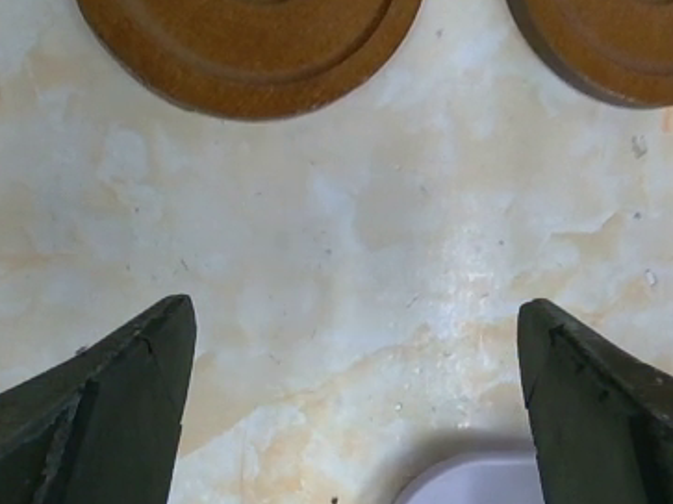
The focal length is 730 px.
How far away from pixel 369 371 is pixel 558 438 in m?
0.123

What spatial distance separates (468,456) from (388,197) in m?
0.089

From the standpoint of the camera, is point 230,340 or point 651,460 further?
point 230,340

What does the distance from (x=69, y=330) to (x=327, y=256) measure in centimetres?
8.2

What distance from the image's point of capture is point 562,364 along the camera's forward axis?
117mm

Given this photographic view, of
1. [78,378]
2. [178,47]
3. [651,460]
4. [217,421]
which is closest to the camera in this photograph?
[651,460]

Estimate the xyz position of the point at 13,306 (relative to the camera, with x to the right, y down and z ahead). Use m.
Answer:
(-0.096, 0.016, 0.217)

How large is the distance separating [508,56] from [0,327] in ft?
0.596

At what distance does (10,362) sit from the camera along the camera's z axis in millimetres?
218

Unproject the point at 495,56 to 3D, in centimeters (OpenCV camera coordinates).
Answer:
(5.3, -6.6, 23.9)

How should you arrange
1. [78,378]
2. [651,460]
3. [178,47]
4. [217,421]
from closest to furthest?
[651,460] → [78,378] → [178,47] → [217,421]

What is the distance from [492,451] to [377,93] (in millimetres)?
124

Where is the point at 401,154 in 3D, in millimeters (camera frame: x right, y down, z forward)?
(21, -32, 236)

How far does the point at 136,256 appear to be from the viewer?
222 millimetres

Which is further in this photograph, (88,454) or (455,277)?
(455,277)

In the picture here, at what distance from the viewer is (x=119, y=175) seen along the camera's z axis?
219mm

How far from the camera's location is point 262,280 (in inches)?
9.07

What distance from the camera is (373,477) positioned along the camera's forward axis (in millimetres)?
242

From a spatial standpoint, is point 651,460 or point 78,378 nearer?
point 651,460

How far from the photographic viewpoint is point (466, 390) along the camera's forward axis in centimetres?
24.6

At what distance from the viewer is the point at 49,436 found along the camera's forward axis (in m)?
0.085

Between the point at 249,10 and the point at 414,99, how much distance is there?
6.0 centimetres

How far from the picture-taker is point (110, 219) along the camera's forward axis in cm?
22.0
